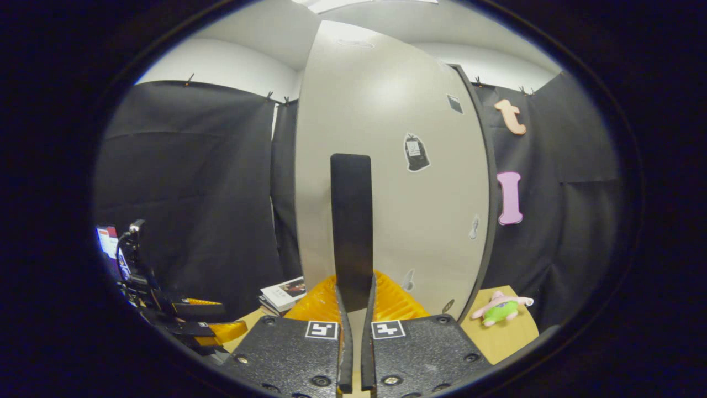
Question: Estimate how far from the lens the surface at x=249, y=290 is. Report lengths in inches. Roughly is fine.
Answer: Somewhere near 30 in.

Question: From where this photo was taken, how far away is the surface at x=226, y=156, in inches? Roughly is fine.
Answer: Close to 27 in.

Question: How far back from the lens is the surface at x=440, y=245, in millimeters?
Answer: Somewhere near 214 mm.

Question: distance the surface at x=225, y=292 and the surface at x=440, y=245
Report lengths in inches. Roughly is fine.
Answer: About 39 in.

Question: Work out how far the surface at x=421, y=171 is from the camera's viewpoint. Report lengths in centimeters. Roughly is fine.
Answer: Roughly 19 cm.

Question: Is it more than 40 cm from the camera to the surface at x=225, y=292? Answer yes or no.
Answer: Yes.

